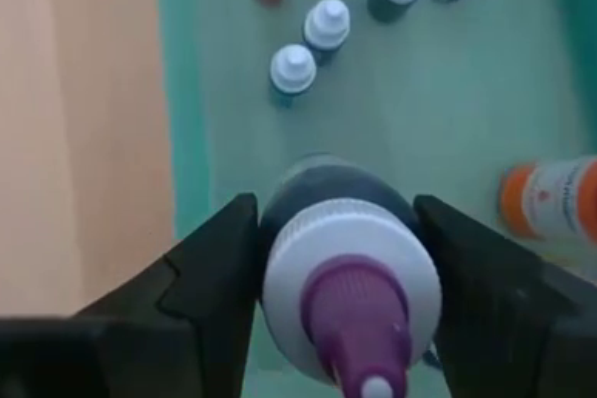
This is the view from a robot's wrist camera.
- For a two-finger grasp, how wide is the purple-tipped food coloring bottle?
A: 2.7cm B: 4.5cm
- A
